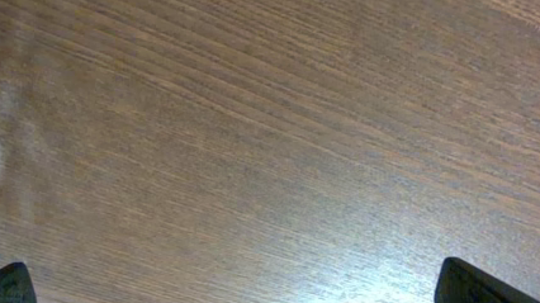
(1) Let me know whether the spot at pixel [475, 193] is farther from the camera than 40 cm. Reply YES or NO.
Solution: NO
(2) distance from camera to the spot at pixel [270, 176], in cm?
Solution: That's 24 cm.
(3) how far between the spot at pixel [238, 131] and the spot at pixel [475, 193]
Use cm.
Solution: Close to 15 cm.
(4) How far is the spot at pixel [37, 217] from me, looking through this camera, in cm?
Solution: About 24 cm.
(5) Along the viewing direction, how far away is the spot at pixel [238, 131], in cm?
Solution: The camera is 23 cm from the spot at pixel [238, 131].
